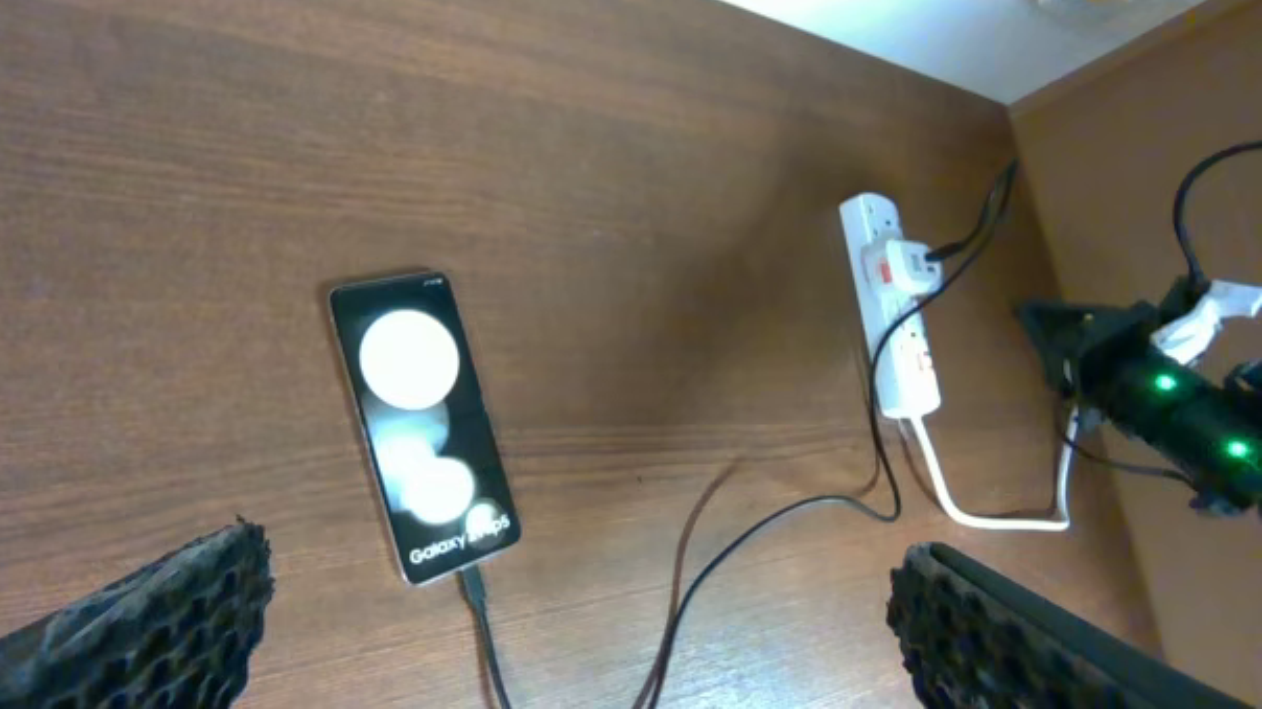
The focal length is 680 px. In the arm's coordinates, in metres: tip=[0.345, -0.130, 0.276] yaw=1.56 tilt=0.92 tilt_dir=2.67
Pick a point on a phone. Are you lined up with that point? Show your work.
Phone: at (433, 450)
Where the gripper would land if lowered vertically: (290, 570)
Offset right in the picture ≈ 0.064 m
Offset up in the picture ≈ 0.064 m
Picture right, in the arm's axes = (cos(yaw), sin(yaw)) = (cos(1.56), sin(1.56)) = (0.011, 1.000)
Picture up, in the arm's axes = (-sin(yaw), cos(yaw)) = (-1.000, 0.011)
Move = offset right * picture right + offset up * picture up = 0.064 * (0.011, 1.000) + 0.064 * (-1.000, 0.011) = (-0.063, 0.065) m
Goal = tip + move = (0.345, -0.130) + (-0.063, 0.065) = (0.282, -0.065) m
Distance to move = sqrt((-0.063)^2 + 0.065^2) = 0.091 m
Lined up (within 0.02 m)? 0.091 >= 0.02, so no
